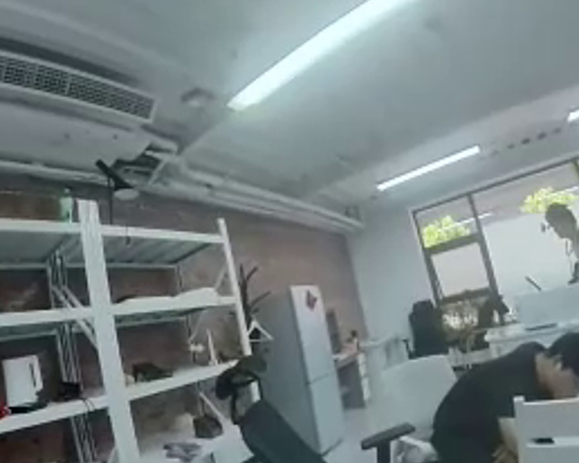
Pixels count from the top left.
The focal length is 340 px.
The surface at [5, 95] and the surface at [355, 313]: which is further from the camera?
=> It would be the surface at [355, 313].
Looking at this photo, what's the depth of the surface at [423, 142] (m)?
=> Close to 3.51 meters.
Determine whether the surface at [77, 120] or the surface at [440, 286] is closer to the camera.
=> the surface at [77, 120]
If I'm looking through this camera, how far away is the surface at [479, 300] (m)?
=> The depth is 4.85 meters.
